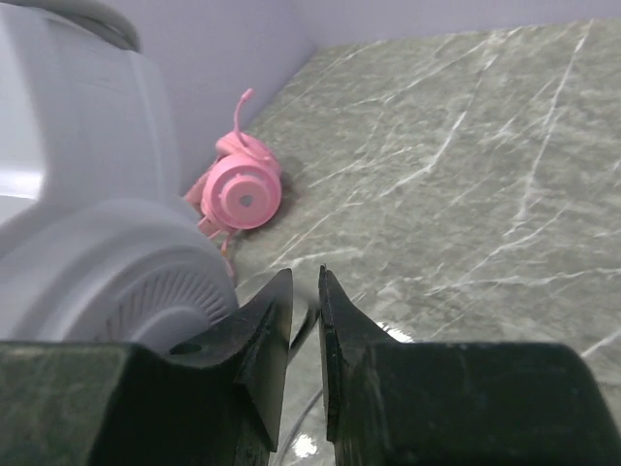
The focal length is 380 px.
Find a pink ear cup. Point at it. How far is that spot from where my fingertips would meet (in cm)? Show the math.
Where the fingertips would meet: at (303, 278), depth ≈ 14.9 cm
Pink ear cup: at (243, 193), depth ≈ 50.6 cm
Ahead = object depth - fingertip depth = 50.6 - 14.9 = 35.7 cm
Right of the fingertips ≈ -9.4 cm
Down from the fingertips ≈ -6.8 cm
Total distance = √(ahead² + right² + down²) = √(35.7² + (-9.4)² + (-6.8)²) = 37.5 cm
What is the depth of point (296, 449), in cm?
33.1
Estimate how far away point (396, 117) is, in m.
0.544
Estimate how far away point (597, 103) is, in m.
0.380
